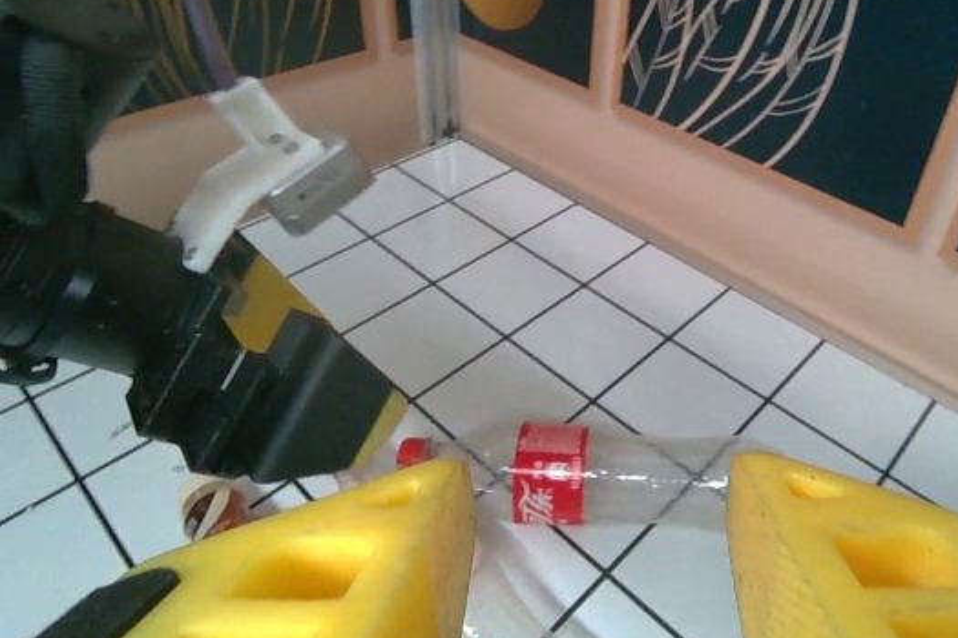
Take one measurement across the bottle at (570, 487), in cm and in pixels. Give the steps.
Physical size: about 6.0 cm
Edge pixels: (568, 524), (574, 426)
Size in pixels = sqrt((574 - 568)^2 + (524 - 426)^2) = 98 px
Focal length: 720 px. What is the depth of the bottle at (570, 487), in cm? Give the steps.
Depth = focal length * physical size / size in pixels = 720 * 6.0 / 98 = 44.1 cm
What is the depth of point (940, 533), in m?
0.068
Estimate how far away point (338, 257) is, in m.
0.693
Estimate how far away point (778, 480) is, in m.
0.080
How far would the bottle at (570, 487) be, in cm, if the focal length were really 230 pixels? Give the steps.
Depth = focal length * physical size / size in pixels = 230 * 6.0 / 98 = 14.1 cm
